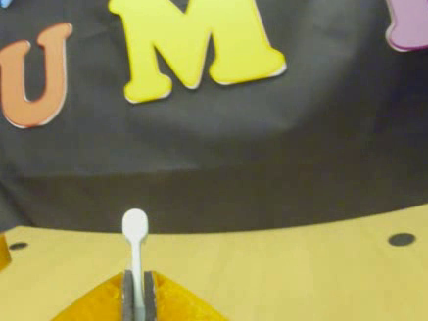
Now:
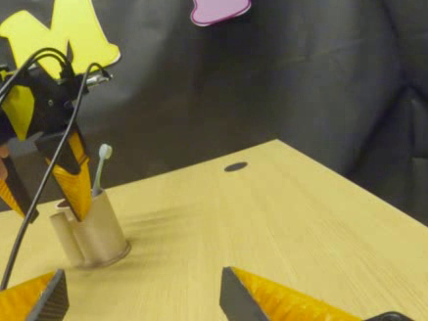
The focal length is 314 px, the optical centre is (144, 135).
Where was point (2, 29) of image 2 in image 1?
[114, 3]
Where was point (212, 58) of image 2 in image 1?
[396, 95]
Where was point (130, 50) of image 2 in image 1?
[300, 63]
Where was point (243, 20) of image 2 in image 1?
out of view
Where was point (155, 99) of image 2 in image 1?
[323, 136]
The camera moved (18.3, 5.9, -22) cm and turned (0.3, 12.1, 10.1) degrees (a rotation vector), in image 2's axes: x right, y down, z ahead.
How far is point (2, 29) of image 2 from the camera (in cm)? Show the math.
Match in image 1: (114, 3)
Lens distortion: too large to triangulate
Depth by eye ≈ 90.6 cm
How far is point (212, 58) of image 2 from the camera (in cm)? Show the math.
Match in image 1: (396, 95)
Lens distortion: too large to triangulate
Depth by eye ≈ 73.1 cm
